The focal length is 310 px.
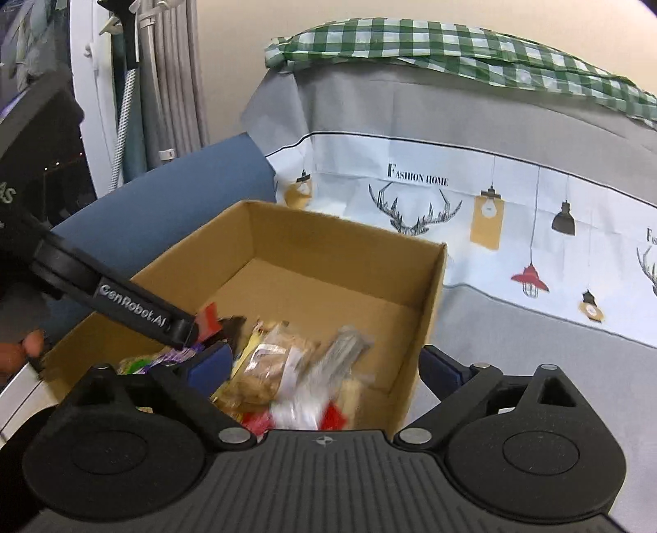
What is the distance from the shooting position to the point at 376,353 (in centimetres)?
32.9

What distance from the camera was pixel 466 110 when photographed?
0.49 meters

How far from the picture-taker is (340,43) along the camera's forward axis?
1.649ft

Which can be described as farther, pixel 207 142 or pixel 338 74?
pixel 207 142

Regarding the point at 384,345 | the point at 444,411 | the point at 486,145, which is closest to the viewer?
the point at 444,411

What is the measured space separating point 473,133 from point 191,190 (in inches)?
20.45

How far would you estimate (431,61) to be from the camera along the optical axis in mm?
459

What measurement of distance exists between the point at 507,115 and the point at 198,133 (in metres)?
0.93

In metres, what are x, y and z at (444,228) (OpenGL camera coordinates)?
(0.230, 0.089, -0.559)

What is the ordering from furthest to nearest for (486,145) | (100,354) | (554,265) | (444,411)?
(486,145) > (554,265) > (100,354) > (444,411)

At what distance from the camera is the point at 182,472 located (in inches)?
1.67

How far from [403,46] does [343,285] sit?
486mm

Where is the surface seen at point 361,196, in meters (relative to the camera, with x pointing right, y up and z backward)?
(0.073, 0.159, -0.613)

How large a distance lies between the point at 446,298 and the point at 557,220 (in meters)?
0.30

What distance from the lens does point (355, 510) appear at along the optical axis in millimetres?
37

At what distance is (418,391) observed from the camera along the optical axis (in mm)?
315

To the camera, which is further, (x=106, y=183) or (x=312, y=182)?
(x=106, y=183)

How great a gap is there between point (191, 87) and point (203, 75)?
0.07m

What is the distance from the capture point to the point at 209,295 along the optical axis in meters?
0.39

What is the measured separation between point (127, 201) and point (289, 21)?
2.258 feet

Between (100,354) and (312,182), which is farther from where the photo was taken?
(312,182)

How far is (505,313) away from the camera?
1.313ft

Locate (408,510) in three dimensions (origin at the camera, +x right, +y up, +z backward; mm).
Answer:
(13, -37, -36)
